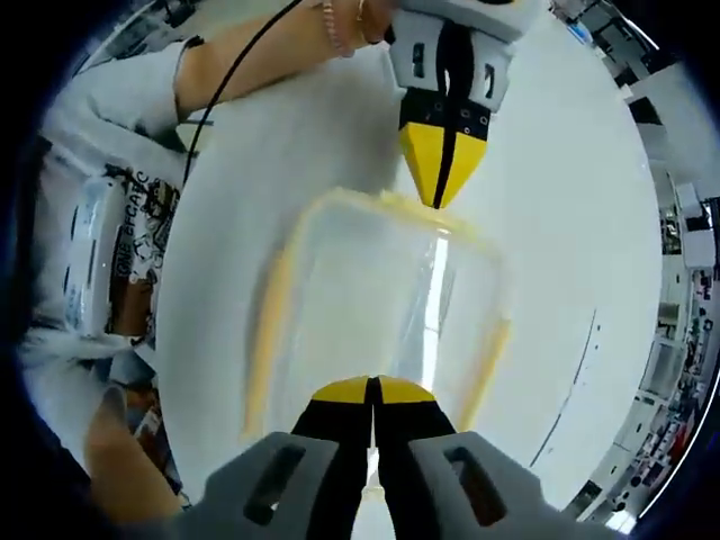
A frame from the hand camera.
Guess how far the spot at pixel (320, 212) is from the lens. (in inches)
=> 7.7 in
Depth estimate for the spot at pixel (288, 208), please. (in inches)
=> 7.5 in
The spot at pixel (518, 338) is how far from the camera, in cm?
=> 22.2 cm
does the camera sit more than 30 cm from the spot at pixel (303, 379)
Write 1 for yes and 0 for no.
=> 0
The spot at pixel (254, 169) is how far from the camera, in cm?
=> 18.6 cm
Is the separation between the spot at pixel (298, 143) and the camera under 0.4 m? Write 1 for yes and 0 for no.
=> 1
